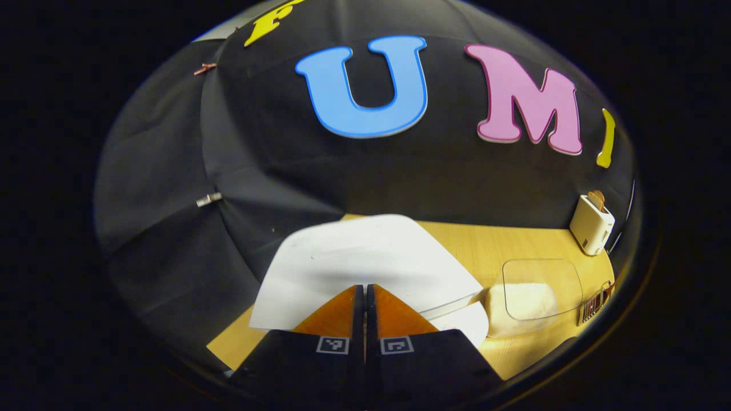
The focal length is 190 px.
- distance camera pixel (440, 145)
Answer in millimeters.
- Roughly 377 mm.
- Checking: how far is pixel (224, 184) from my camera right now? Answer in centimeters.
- I'd say 54.0 cm.
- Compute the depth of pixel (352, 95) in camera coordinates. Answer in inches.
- It's roughly 13.8 in from the lens.
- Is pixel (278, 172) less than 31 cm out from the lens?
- No.
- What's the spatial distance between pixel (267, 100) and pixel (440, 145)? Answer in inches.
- Roughly 20.4 in in a straight line.
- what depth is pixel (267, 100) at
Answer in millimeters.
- About 401 mm.
